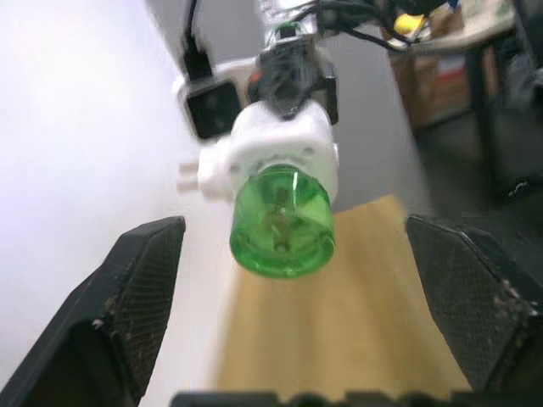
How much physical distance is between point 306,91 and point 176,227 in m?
0.10

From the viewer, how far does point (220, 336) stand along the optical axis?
1.603ft

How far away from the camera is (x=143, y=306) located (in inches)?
2.78

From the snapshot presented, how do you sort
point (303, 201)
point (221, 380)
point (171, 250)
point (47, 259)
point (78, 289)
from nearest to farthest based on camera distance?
1. point (78, 289)
2. point (171, 250)
3. point (303, 201)
4. point (47, 259)
5. point (221, 380)

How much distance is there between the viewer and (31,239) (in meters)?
0.28

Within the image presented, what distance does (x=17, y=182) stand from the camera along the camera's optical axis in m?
0.29

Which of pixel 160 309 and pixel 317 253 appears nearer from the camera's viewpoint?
pixel 160 309

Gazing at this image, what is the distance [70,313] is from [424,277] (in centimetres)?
8.7

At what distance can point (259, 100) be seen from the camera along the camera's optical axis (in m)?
0.19

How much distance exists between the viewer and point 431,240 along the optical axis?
90 millimetres

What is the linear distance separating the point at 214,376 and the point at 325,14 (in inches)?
16.64

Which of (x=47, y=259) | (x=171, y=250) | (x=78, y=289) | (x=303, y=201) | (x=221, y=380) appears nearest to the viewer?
(x=78, y=289)

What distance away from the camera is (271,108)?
0.16 m

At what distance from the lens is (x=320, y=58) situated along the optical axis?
195mm

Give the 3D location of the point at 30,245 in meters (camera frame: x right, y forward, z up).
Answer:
(-0.196, 0.275, -0.037)

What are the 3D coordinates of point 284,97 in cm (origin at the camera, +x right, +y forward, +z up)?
(0.8, 15.9, 4.9)

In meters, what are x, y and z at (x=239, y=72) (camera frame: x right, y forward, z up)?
(-0.020, 0.235, 0.090)

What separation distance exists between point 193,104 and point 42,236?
0.18 m

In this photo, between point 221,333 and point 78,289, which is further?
point 221,333

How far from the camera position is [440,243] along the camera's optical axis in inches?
3.35

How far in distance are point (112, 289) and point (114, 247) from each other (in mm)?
15

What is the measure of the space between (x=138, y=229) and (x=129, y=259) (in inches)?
0.64
